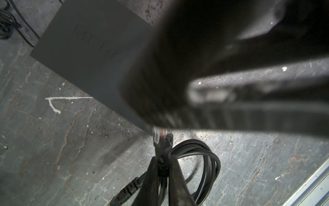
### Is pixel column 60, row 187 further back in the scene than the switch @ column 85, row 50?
yes

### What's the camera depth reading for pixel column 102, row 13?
In this image, the depth of pixel column 102, row 13 is roughly 0.130 m.

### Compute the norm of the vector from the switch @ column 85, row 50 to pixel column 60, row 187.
Straight-line distance, the switch @ column 85, row 50 to pixel column 60, row 187: 0.171 m.

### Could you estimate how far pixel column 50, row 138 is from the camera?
From the lens, pixel column 50, row 138 is about 0.152 m away.

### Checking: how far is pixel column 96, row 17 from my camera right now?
The photo places pixel column 96, row 17 at a depth of 0.130 m.

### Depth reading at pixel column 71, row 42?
The photo places pixel column 71, row 42 at a depth of 0.129 m.

